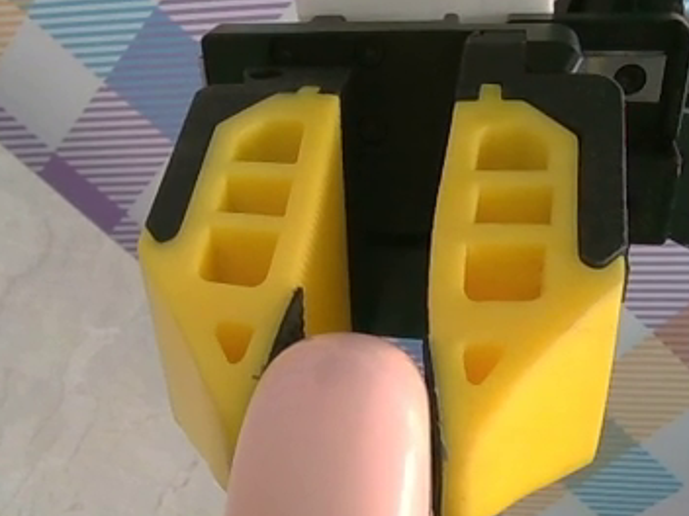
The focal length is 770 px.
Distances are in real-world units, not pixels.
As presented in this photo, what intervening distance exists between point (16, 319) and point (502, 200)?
487 mm

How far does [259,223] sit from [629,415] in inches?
28.33

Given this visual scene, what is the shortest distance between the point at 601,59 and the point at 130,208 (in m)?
0.650

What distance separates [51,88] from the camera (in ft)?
2.352

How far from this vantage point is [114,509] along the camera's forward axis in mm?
470

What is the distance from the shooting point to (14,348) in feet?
1.663

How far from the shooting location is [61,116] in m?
0.725

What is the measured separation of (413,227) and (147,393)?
1.478ft

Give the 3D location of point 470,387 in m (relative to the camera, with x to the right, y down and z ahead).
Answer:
(0.015, 0.016, 0.092)

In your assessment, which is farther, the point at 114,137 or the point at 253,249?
the point at 114,137

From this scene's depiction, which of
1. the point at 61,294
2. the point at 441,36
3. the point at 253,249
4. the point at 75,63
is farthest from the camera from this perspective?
the point at 75,63

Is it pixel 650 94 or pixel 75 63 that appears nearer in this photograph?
pixel 650 94

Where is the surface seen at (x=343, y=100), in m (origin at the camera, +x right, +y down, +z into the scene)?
(0.000, -0.027, 0.135)

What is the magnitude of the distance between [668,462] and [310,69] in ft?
2.435

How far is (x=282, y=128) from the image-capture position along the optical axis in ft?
0.417

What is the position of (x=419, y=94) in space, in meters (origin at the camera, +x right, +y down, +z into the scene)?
(0.014, -0.030, 0.147)

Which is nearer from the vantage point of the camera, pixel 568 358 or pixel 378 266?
pixel 568 358

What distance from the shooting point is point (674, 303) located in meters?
0.701

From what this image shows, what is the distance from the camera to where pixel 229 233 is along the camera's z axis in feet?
0.367

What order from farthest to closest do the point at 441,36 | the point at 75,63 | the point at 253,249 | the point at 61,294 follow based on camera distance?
the point at 75,63, the point at 61,294, the point at 441,36, the point at 253,249

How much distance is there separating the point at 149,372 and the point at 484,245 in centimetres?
51.7

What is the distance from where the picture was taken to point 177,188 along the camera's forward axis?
0.118 m

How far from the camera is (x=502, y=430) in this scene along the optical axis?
0.093 meters
